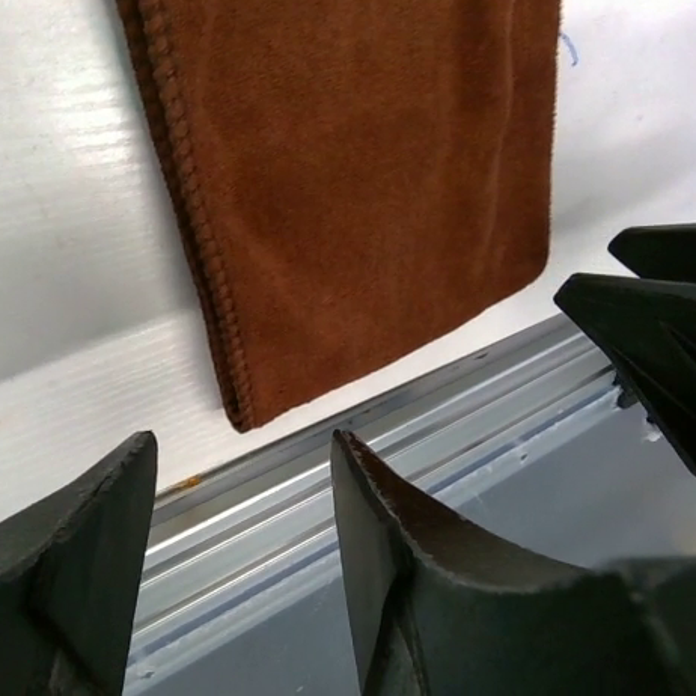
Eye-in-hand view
(1) fingers to the rust-brown towel @ (350, 122) how far
Give it in millimeters.
Solution: roughly 100 millimeters
